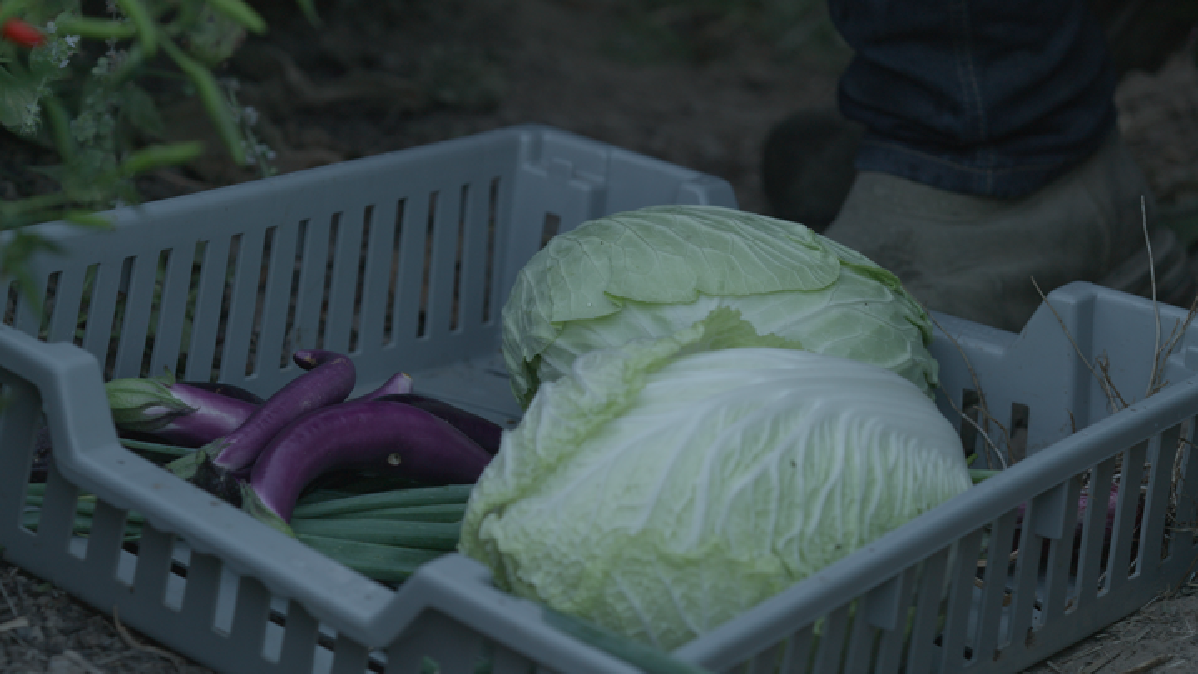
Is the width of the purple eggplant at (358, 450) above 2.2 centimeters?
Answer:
Yes.
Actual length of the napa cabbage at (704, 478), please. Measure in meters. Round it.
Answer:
The longest side of the napa cabbage at (704, 478) is approximately 0.25 meters.
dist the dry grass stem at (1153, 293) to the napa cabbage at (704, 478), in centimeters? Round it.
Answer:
The segment joining the dry grass stem at (1153, 293) and the napa cabbage at (704, 478) has a length of 39 centimeters.
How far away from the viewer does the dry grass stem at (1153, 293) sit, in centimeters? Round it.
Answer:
The distance between the lens and the dry grass stem at (1153, 293) is 120 centimeters.
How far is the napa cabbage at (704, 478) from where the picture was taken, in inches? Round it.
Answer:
The depth of the napa cabbage at (704, 478) is 38 inches.
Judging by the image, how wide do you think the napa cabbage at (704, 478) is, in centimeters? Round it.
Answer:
In reality, the napa cabbage at (704, 478) is 15 centimeters wide.
